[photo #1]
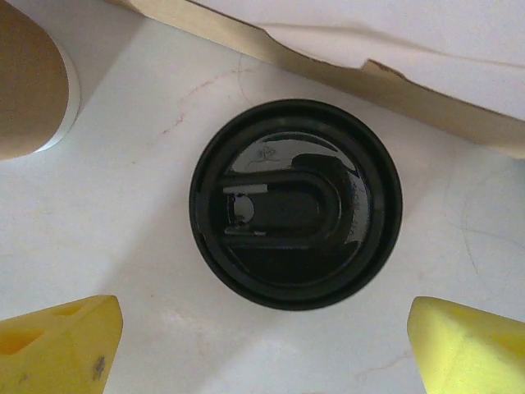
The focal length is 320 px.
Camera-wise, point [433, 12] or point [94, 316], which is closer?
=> Point [94, 316].
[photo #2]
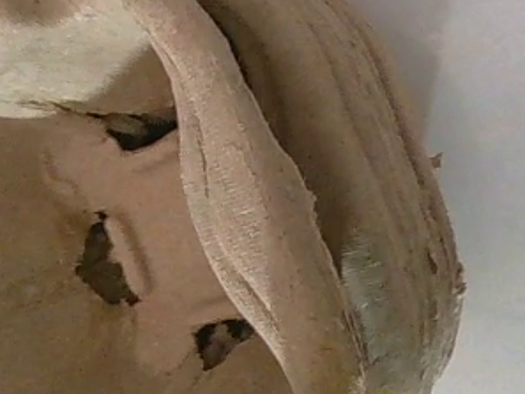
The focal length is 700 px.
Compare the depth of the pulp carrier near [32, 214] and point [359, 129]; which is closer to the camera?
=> Point [359, 129].
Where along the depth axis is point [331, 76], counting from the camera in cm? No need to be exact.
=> 11 cm.
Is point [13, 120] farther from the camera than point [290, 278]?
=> Yes.
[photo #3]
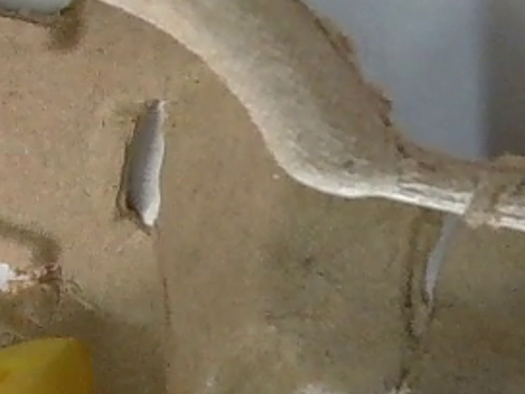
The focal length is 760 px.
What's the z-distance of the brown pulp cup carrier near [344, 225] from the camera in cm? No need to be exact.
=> 6 cm.
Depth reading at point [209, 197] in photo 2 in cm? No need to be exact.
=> 10 cm.
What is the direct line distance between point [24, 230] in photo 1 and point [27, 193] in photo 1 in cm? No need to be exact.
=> 2 cm.
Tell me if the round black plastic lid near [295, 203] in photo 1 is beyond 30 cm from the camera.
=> No.
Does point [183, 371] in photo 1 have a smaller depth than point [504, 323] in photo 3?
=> No.
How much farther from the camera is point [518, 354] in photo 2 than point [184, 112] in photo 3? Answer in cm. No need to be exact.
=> 8 cm.
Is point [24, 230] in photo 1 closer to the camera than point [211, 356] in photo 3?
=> No.
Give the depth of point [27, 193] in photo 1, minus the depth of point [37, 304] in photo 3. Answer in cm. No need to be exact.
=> 4 cm.
